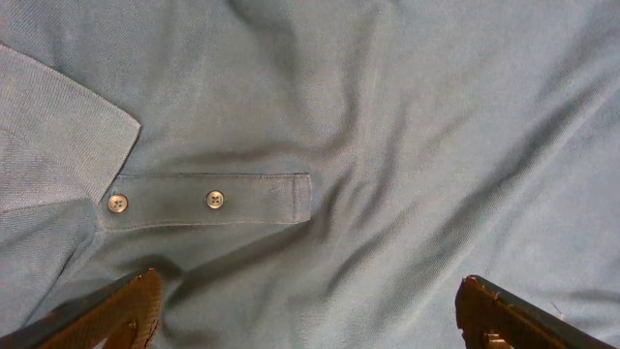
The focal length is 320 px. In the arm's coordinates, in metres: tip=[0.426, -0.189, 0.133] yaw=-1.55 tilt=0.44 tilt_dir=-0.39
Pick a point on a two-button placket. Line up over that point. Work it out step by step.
Two-button placket: at (209, 199)
Spot straight below the gripper: (274, 210)
Error right in the picture ≈ -0.046 m
Error up in the picture ≈ 0.009 m
Picture right, in the arm's axes = (cos(yaw), sin(yaw)) = (cos(-1.55), sin(-1.55)) = (0.021, -1.000)
Picture up, in the arm's axes = (-sin(yaw), cos(yaw)) = (1.000, 0.021)
Move = error right × picture right + error up × picture up = -0.046 × (0.021, -1.000) + 0.009 × (1.000, 0.021) = (0.008, 0.046) m
New position = tip + move = (0.426, -0.189) + (0.008, 0.046) = (0.434, -0.143) m
Distance to move = √(0.008² + 0.046²) = 0.047 m
Already lined up (within 0.02 m)? 0.047 ≥ 0.02, so no
